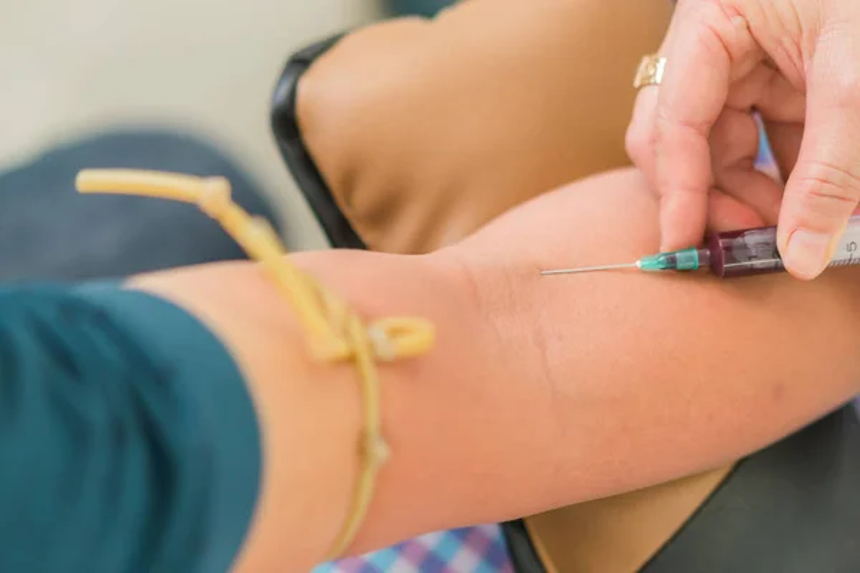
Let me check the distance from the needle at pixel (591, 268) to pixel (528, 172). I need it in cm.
Looks like 8.7 centimeters.

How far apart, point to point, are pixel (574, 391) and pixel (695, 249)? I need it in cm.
approx 6.1 centimeters

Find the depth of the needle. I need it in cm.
36.3 centimeters or so.

